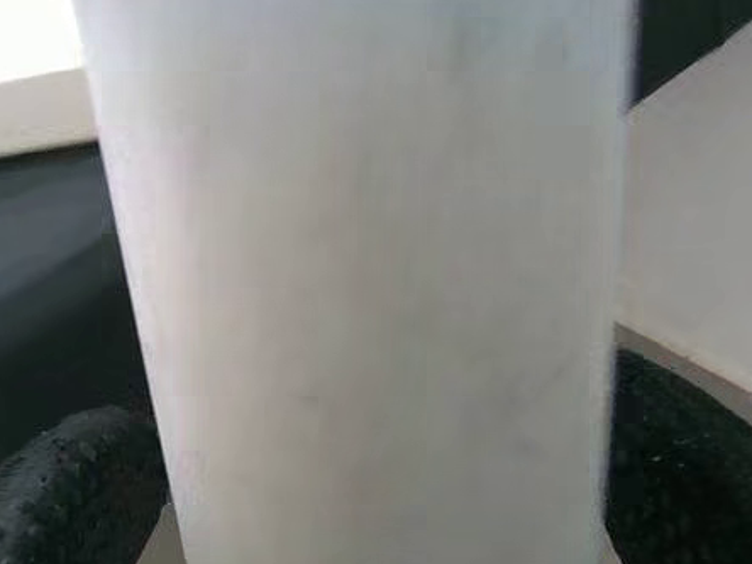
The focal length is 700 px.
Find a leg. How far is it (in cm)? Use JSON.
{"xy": [370, 388], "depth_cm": 5.8}
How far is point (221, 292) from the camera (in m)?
0.060
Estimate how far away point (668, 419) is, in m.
0.074
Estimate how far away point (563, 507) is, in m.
0.069
